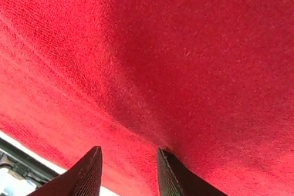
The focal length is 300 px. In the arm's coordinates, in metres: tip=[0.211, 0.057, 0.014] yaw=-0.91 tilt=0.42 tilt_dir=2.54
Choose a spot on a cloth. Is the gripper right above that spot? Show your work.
Cloth: pixel (193, 24)
Going straight down, the gripper lands at: (136, 135)
Offset right in the image ≈ 0.018 m
Offset up in the image ≈ 0.076 m
Image right, in the arm's axes = (cos(yaw), sin(yaw)) = (cos(-0.91), sin(-0.91)) = (0.614, -0.790)
Image up, in the arm's axes = (-sin(yaw), cos(yaw)) = (0.790, 0.614)
Move = offset right × image right + offset up × image up = 0.018 × (0.614, -0.790) + 0.076 × (0.790, 0.614) = (0.071, 0.032) m
Goal = tip + move = (0.211, 0.057) + (0.071, 0.032) = (0.282, 0.089) m
Length of the move = √(0.071² + 0.032²) = 0.078 m
Lined up (within 0.02 m)? 0.078 ≥ 0.02, so no
